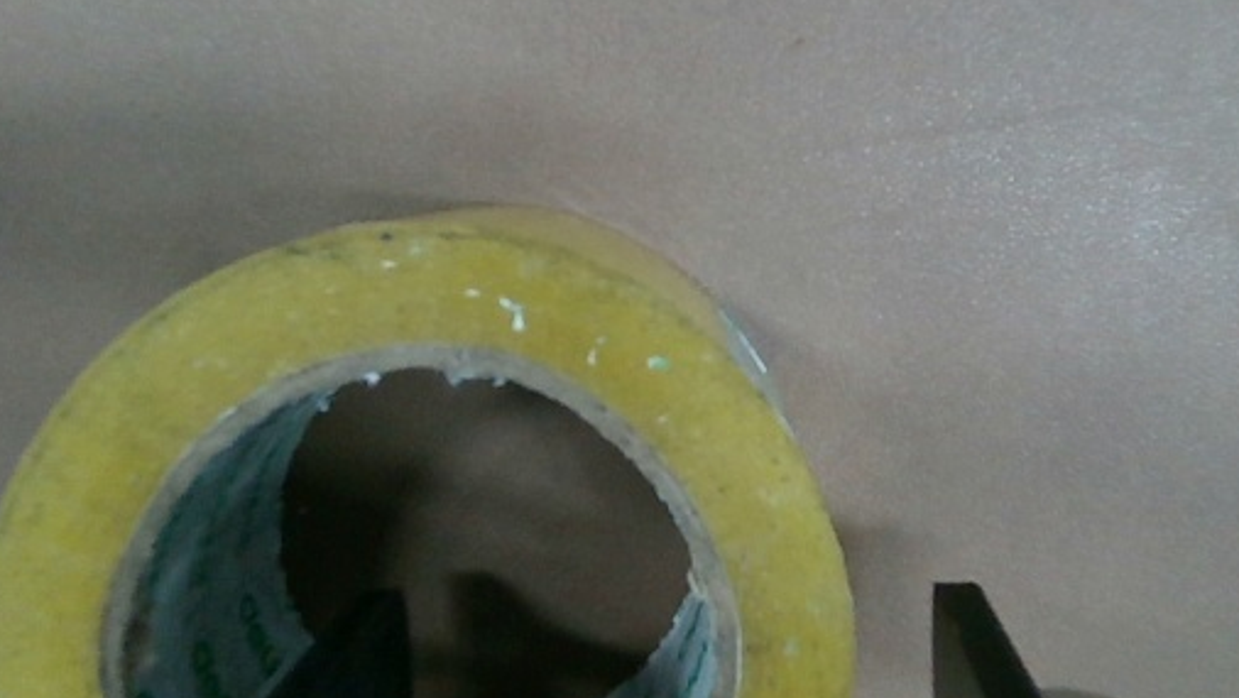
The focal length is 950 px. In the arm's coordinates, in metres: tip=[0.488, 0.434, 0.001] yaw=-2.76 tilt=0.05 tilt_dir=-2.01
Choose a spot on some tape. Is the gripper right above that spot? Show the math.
Tape: at (135, 620)
Where the gripper would land: (670, 608)
Gap right in the picture ≈ -0.065 m
Gap up in the picture ≈ 0.021 m
Picture right, in the arm's axes = (cos(yaw), sin(yaw)) = (cos(-2.76), sin(-2.76)) = (-0.928, -0.372)
Picture up, in the arm's axes = (-sin(yaw), cos(yaw)) = (0.372, -0.928)
Move = gap right × picture right + gap up × picture up = -0.065 × (-0.928, -0.372) + 0.021 × (0.372, -0.928) = (0.068, 0.005) m
Goal = tip + move = (0.488, 0.434) + (0.068, 0.005) = (0.556, 0.439) m
Length of the move = √(0.068² + 0.005²) = 0.068 m
Lined up (within 0.02 m)? 0.068 ≥ 0.02, so no
